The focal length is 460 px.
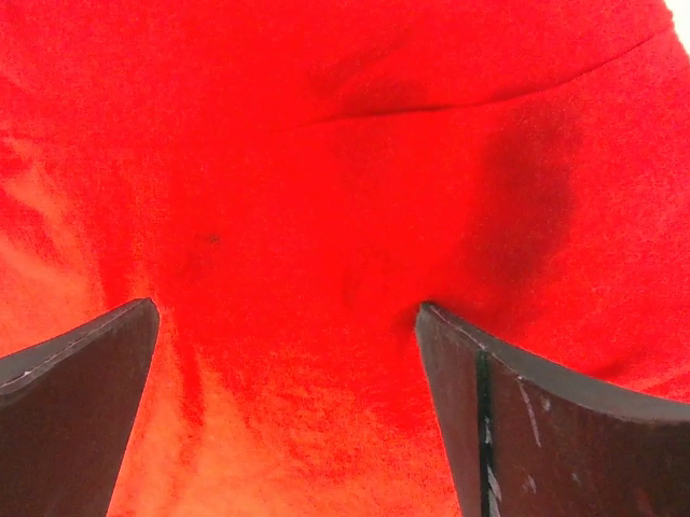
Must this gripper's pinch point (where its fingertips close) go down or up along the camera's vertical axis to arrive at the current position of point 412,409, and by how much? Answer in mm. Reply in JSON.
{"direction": "down", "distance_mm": 40}

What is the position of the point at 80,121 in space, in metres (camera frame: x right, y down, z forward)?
(-0.084, -0.044, 0.139)

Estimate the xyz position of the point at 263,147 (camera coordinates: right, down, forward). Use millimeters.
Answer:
(-25, -35, 142)

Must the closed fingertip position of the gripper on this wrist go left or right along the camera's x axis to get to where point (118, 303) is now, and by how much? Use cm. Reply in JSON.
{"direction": "left", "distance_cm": 6.6}

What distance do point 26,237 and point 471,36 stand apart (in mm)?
158

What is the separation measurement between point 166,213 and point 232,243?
24mm

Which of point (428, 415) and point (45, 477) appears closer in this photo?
point (45, 477)

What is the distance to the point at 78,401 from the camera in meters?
0.095

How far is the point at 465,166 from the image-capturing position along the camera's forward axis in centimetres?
14.0

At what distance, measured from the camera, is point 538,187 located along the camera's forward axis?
0.458 feet

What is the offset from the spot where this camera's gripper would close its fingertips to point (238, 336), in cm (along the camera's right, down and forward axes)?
(-2.2, 1.2, 2.2)

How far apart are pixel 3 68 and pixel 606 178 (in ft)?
0.595

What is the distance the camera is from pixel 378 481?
7.55 inches

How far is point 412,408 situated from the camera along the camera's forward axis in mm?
177

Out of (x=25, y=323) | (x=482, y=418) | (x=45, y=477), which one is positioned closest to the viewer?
(x=45, y=477)

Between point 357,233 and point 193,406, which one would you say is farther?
point 193,406

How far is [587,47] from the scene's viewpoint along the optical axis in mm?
122

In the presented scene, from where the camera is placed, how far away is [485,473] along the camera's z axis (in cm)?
10.3

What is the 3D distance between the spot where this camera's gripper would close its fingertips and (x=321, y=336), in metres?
0.025

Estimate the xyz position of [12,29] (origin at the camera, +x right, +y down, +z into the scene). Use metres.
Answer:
(-0.096, -0.067, 0.125)

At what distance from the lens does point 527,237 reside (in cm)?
14.4

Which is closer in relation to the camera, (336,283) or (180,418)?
(336,283)

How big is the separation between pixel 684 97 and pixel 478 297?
0.075 m

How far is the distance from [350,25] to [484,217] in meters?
0.068

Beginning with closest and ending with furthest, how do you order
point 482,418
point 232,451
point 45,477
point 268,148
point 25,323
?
1. point 45,477
2. point 482,418
3. point 268,148
4. point 25,323
5. point 232,451

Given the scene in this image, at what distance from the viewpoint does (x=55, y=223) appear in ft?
0.498

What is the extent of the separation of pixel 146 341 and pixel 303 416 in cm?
7.5
